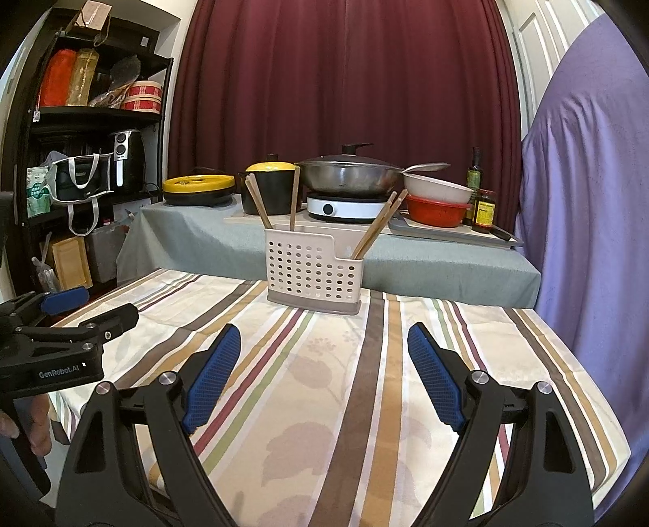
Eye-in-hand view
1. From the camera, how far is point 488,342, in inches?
13.6
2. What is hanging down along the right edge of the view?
A purple cloth
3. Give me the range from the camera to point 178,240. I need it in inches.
28.4
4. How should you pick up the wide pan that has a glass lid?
Keep it level and grip it securely so the lid doesn't slide off.
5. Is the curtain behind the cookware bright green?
No, it's dark red.
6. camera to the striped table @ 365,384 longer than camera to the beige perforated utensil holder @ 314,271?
No.
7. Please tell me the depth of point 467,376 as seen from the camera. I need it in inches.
2.9
